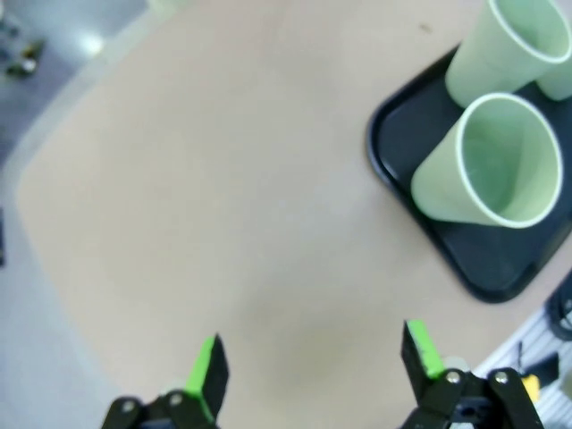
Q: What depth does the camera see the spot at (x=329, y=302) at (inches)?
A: around 13.2 in
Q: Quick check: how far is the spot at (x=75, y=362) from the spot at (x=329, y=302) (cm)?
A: around 136.7 cm
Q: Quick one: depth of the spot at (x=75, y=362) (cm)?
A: around 112.7 cm
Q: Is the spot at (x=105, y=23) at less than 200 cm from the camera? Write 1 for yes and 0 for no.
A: 1
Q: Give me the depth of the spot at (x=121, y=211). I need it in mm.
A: around 364 mm
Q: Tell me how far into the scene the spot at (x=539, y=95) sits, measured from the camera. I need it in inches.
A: around 11.9 in
